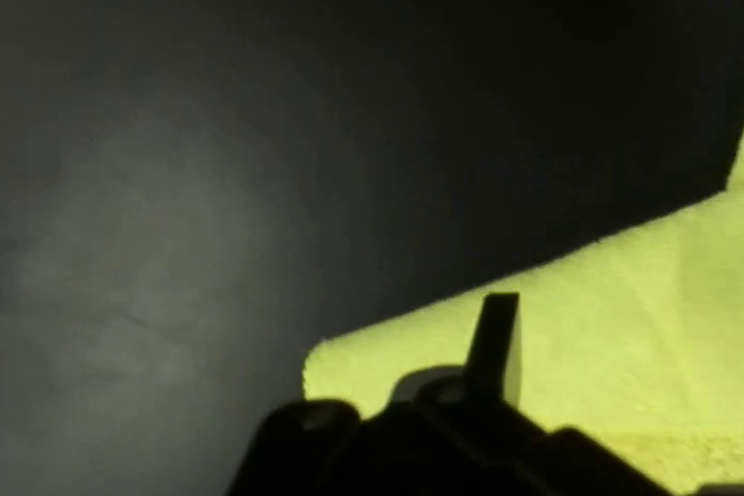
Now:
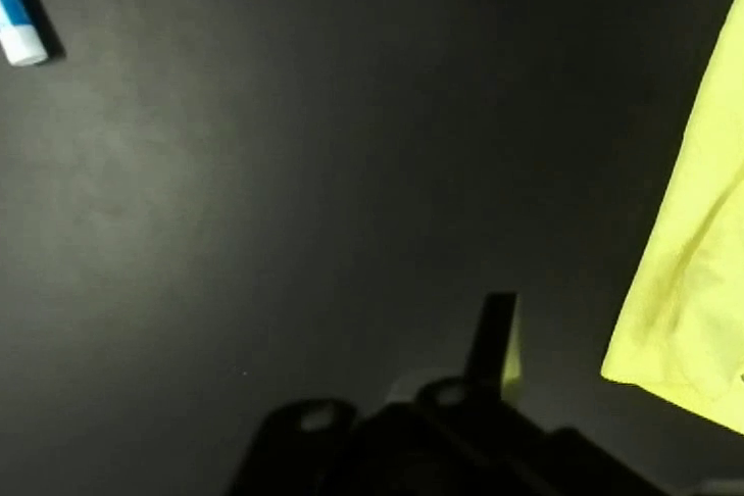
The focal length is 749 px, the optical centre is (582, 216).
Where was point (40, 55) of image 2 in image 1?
out of view
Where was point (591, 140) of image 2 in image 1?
hidden
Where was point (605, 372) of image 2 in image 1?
out of view
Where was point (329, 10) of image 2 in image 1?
[46, 198]
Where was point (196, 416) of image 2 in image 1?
out of view
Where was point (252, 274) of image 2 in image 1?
out of view
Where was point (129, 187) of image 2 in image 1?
out of view
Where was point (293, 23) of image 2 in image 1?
out of view
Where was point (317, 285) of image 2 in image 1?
out of view
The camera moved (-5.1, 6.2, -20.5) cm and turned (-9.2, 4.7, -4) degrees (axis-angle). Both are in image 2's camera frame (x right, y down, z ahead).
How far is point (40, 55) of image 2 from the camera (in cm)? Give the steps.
Same point in image 1: out of view, so can't triangulate
Estimated depth ≈ 43.4 cm
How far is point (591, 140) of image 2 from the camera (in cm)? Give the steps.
Same point in image 1: hidden, so can't triangulate
Estimated depth ≈ 45.1 cm
